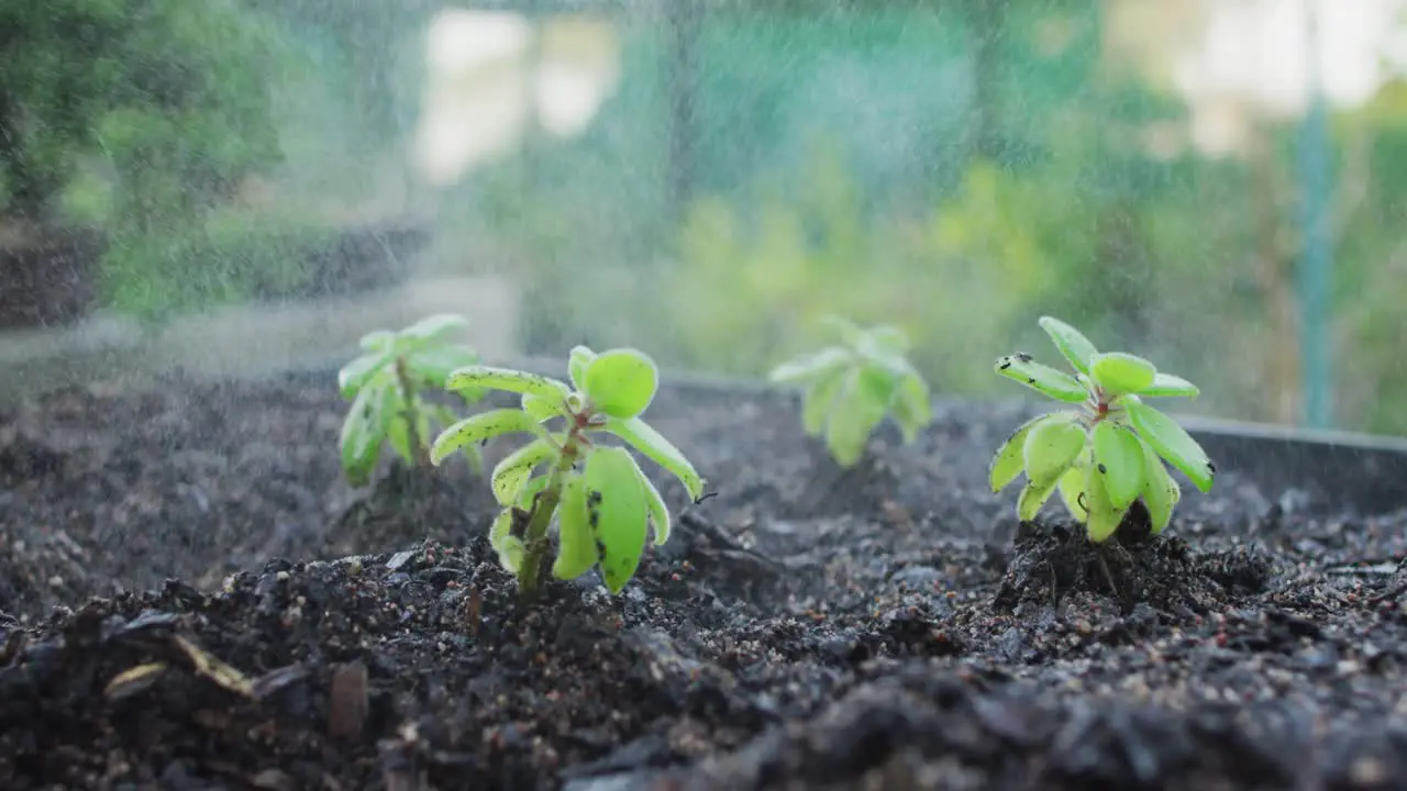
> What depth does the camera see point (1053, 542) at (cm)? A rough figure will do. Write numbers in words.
Forty-three centimetres
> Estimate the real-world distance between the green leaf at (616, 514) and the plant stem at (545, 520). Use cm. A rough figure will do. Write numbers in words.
Three centimetres
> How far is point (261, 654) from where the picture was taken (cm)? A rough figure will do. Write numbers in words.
Thirty-six centimetres
